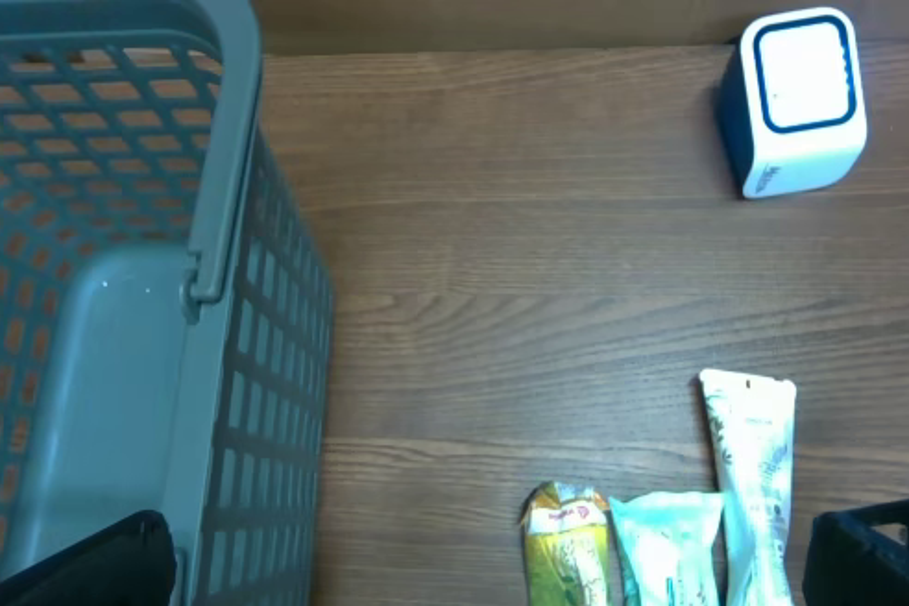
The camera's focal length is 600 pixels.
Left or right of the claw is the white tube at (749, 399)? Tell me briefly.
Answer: My answer: right.
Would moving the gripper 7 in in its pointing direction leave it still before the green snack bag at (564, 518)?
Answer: yep
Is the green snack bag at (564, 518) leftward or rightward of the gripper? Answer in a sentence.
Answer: I'm going with right.
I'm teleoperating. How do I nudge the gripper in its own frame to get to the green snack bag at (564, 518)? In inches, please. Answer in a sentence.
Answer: Move 2.3 in right, 9.0 in down and 9.9 in forward.
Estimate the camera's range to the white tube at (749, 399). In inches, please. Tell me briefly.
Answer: Around 17.8 in.
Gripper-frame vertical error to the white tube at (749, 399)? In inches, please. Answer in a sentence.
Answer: The up/down move of the end effector in its own frame that lines it up with the white tube at (749, 399) is 6.8 in down.
